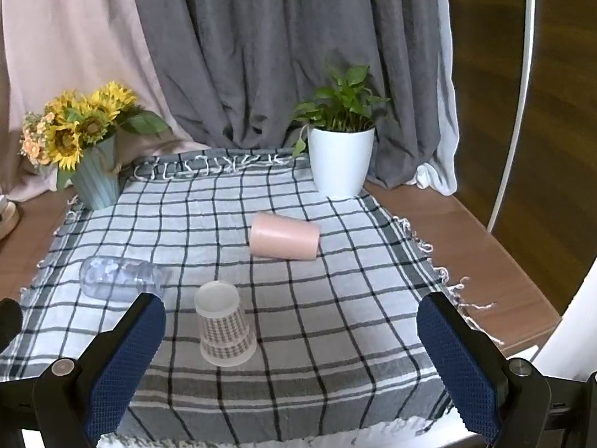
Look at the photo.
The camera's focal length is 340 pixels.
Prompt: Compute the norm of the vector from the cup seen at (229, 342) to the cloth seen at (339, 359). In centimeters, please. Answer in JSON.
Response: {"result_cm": 13.7}

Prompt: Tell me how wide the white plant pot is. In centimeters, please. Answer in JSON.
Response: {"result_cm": 12.3}

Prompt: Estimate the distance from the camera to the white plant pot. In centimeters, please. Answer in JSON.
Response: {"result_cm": 66.2}

